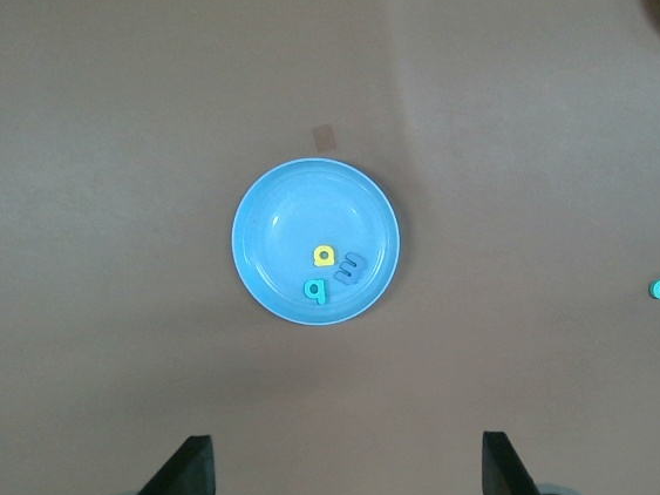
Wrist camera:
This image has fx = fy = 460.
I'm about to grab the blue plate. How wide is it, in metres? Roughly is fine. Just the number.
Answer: 0.20
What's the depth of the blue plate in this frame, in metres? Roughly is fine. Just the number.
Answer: 0.55
